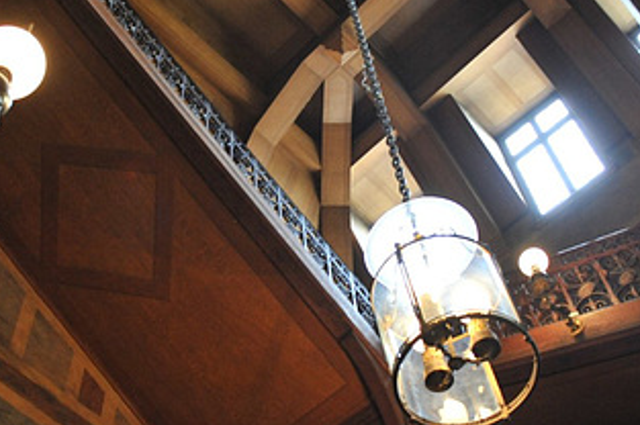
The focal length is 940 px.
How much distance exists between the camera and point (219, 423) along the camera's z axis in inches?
272

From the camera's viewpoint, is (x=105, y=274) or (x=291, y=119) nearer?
(x=105, y=274)

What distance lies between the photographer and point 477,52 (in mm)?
10321

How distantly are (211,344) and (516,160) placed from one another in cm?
498

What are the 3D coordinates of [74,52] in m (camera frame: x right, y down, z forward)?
(-1.75, -1.15, 6.67)

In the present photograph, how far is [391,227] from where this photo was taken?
14.1 feet

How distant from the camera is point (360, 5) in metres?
10.1

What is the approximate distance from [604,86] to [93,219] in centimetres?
515

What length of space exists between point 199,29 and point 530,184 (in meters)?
3.94

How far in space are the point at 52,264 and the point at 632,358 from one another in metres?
4.16

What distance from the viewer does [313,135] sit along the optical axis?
10922 millimetres

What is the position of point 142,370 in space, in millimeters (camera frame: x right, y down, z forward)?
(-1340, 1194, 7010)

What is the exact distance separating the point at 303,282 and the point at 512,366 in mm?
1456

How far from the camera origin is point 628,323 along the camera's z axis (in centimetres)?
585

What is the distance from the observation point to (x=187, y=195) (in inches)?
261

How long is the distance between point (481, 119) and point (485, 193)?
1396 mm

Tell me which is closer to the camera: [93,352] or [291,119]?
[93,352]

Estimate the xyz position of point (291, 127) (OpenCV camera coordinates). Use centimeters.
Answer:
(-33, -95, 1064)

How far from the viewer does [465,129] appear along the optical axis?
33.7 feet

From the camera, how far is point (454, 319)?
3.65 metres

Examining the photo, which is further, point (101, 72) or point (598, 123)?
point (598, 123)
